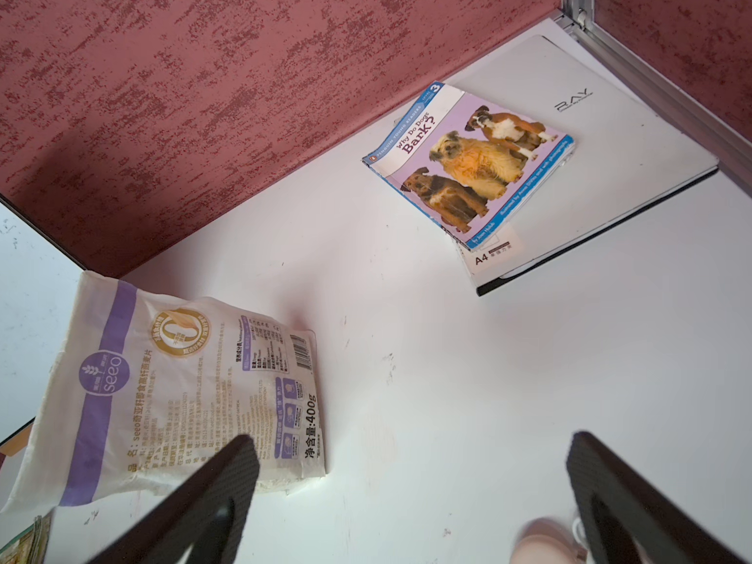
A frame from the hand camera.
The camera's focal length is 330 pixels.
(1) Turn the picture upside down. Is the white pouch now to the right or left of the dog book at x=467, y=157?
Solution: right
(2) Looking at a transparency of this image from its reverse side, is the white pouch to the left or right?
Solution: right
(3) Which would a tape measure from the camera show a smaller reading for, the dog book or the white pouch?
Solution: the white pouch
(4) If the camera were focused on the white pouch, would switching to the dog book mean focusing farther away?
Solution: yes
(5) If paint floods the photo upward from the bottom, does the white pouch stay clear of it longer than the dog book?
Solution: no
